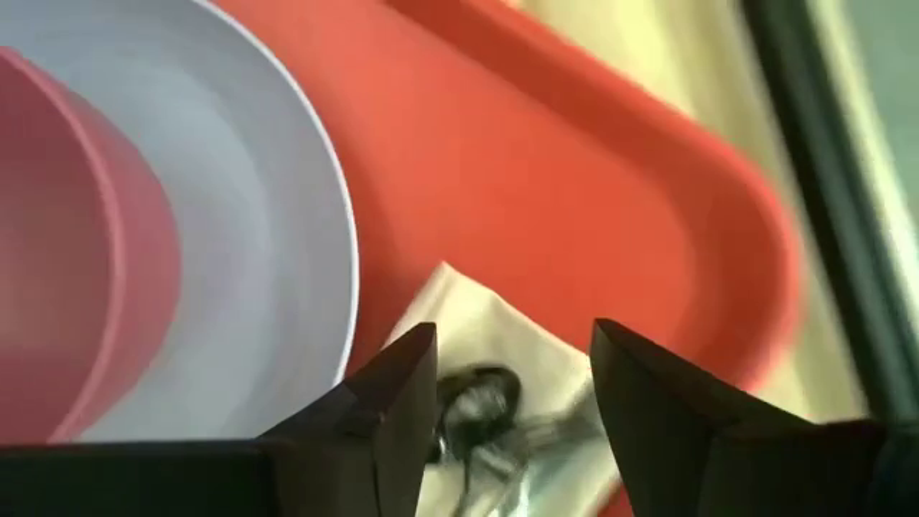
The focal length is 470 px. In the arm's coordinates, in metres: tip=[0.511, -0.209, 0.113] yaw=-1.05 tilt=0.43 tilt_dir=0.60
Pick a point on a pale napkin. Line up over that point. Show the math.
Pale napkin: pixel (486, 335)
Spot straight below the gripper: (503, 318)
Gap right in the image ≈ -0.007 m
Gap up in the image ≈ -0.006 m
Image right, in the arm's axes = (cos(yaw), sin(yaw)) = (cos(-1.05), sin(-1.05)) = (0.498, -0.867)
Image up, in the arm's axes = (-sin(yaw), cos(yaw)) = (0.867, 0.498)
Move = gap right * image right + gap up * image up = -0.007 * (0.498, -0.867) + (-0.006) * (0.867, 0.498) = (-0.009, 0.003) m
New position = tip + move = (0.511, -0.209) + (-0.009, 0.003) = (0.502, -0.206) m
Distance to move = sqrt((-0.009)^2 + 0.003^2) = 0.009 m
Lined up to begin with (within 0.02 m)? 0.009 < 0.02, so yes
